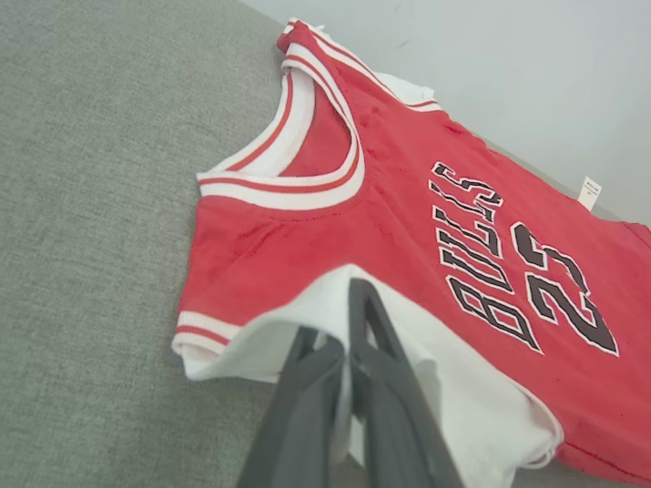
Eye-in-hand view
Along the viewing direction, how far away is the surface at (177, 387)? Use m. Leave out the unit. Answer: 0.153
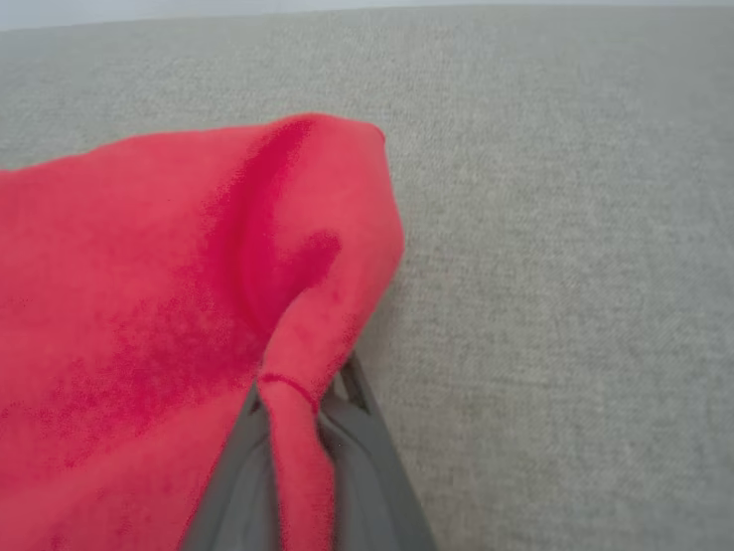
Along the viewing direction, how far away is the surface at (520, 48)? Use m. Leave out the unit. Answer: 0.234
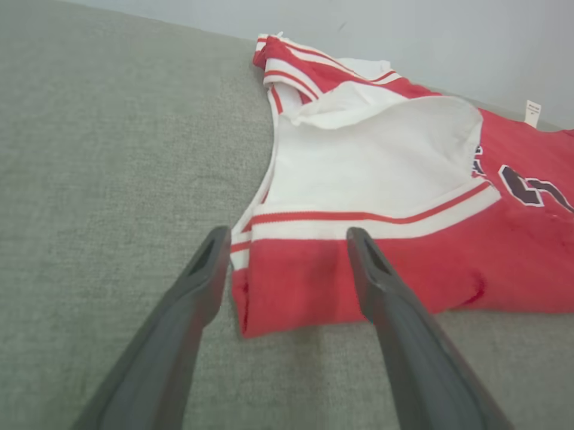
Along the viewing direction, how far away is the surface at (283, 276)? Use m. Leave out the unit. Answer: 0.121
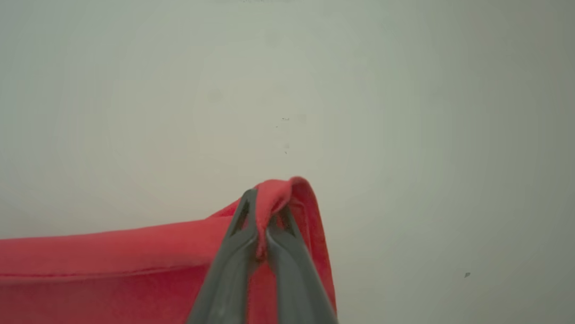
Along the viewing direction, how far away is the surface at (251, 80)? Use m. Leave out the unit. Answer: 0.328
